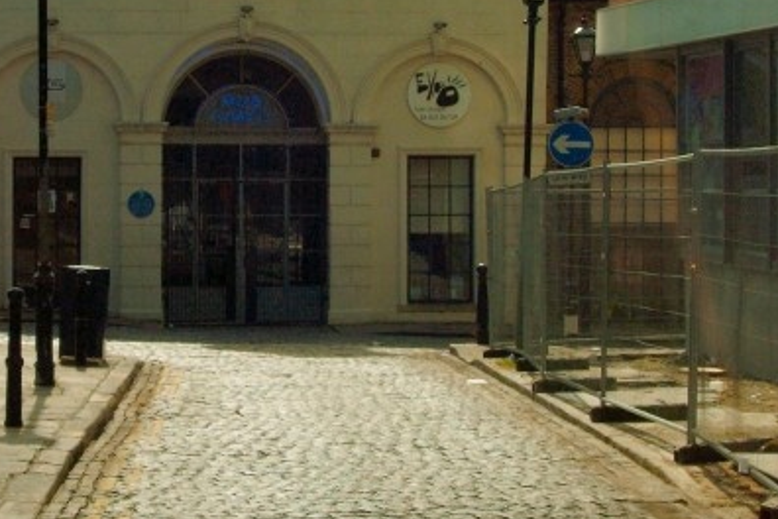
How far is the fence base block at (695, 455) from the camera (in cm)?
1314.8
